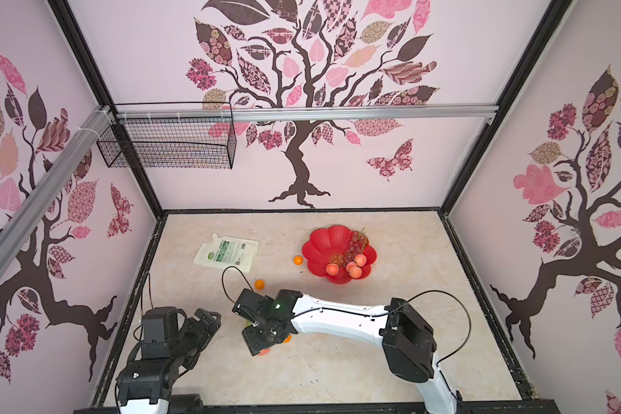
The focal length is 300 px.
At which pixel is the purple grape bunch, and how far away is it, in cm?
(358, 241), 105.8 cm
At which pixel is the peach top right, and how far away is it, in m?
(360, 259), 1.031 m
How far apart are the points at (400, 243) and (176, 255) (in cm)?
83.5
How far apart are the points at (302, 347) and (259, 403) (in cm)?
18.9
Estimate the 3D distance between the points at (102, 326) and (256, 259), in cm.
51.3
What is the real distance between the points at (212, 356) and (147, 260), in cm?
48.5
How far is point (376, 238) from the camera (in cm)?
115.2
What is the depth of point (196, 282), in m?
1.041
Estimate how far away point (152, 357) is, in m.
0.552
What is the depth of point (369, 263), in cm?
103.1
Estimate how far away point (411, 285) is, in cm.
103.2
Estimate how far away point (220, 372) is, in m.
0.846
